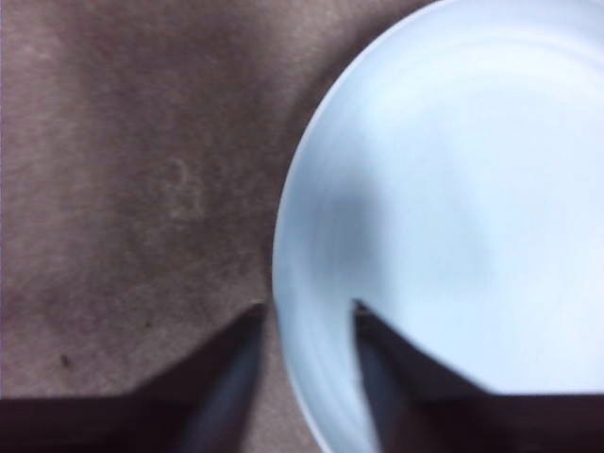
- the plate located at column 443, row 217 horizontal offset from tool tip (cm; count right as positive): 5.3
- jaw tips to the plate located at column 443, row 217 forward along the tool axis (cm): 4.7
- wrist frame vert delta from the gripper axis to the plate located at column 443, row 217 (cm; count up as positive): 1.5
